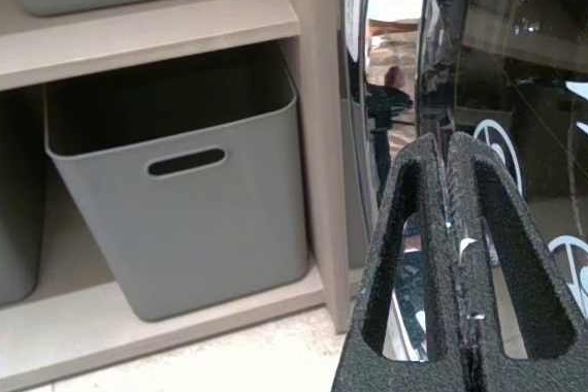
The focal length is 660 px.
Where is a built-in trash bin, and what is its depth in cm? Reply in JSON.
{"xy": [173, 138], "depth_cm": 67.7}
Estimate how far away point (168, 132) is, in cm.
89.3
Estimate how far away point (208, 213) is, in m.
0.768
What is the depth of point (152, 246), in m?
0.772
